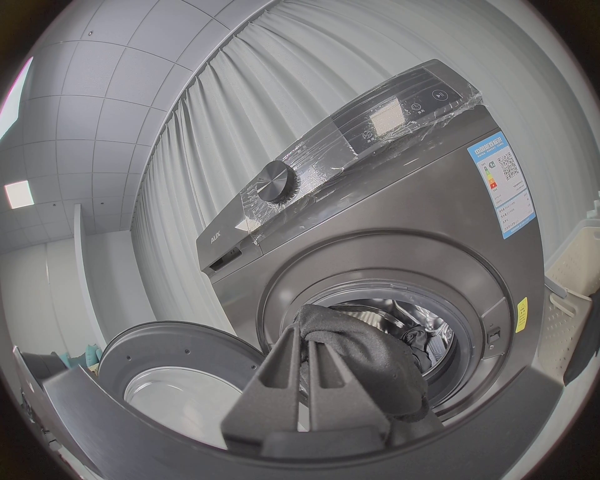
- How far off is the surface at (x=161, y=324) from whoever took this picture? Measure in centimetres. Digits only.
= 22.9
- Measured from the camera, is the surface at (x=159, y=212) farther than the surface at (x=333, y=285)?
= yes
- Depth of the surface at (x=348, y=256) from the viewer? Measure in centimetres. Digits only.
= 20.6
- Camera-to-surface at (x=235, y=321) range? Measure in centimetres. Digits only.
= 34.5
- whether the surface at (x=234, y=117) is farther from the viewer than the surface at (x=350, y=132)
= yes
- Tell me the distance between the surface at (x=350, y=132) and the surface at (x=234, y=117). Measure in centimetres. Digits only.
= 117.8
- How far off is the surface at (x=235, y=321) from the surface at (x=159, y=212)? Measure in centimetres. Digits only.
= 218.8
